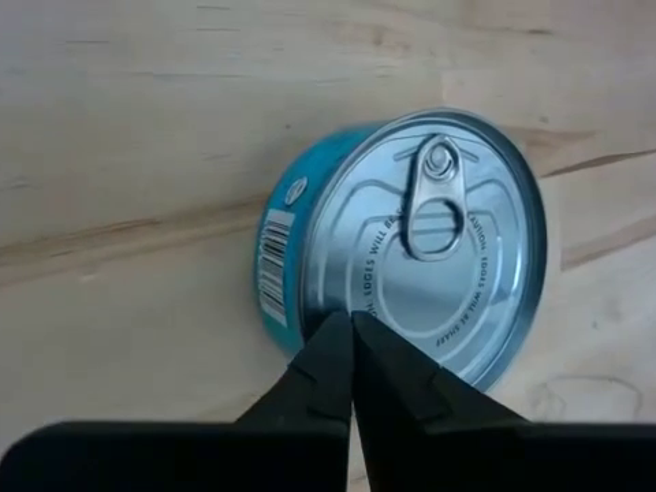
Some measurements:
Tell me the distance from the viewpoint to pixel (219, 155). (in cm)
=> About 11.1 centimeters.
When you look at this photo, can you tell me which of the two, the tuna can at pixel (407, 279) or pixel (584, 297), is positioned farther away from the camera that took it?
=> Pixel (584, 297).
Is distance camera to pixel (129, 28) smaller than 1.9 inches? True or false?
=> False.
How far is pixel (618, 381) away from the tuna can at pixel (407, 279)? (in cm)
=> About 17.3 centimeters.
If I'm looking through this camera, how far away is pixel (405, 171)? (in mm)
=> About 110 millimeters.
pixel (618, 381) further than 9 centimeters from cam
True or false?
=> True.
